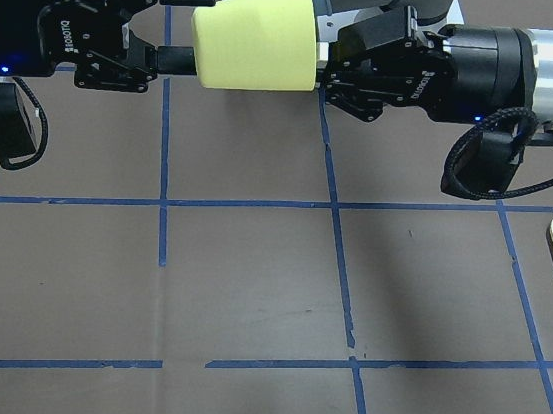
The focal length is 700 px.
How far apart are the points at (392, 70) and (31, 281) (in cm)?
55.5
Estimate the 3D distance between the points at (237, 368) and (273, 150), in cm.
34.7
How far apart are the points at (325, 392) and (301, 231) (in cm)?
23.0
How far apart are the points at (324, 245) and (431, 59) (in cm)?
45.1
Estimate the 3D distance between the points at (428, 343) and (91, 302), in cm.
43.1
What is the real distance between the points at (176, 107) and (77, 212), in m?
0.233
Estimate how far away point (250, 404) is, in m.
0.831
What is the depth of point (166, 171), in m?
0.992
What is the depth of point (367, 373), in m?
0.858
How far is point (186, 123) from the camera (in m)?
1.037
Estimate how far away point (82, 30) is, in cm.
48.2
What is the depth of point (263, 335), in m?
0.874
